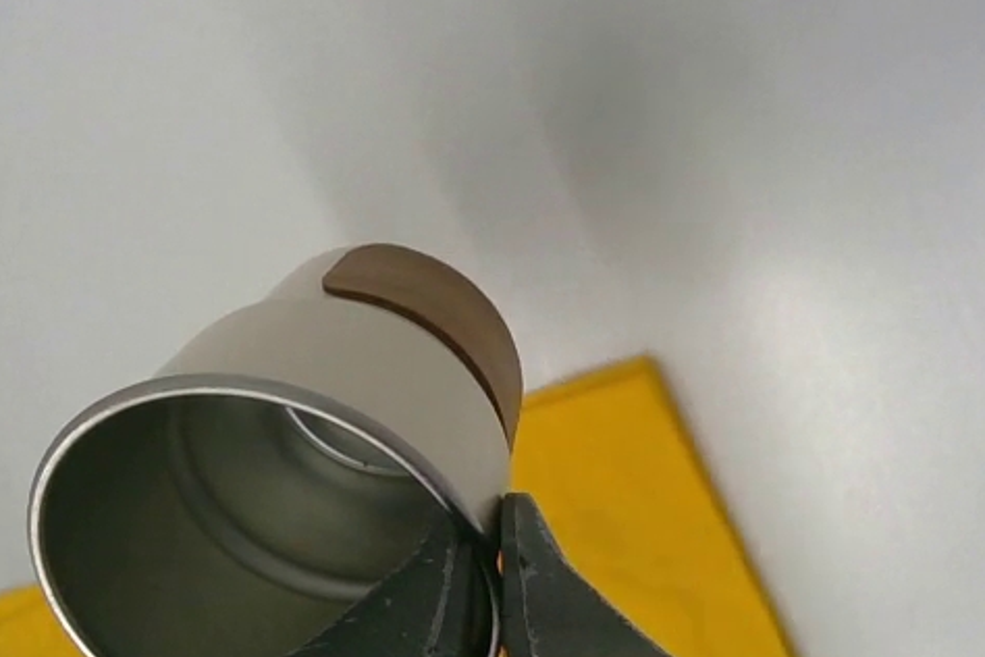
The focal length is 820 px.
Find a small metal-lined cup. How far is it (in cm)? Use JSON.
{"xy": [231, 497], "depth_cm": 16.9}
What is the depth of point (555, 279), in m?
0.260
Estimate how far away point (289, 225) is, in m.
0.297
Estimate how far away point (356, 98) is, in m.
0.265
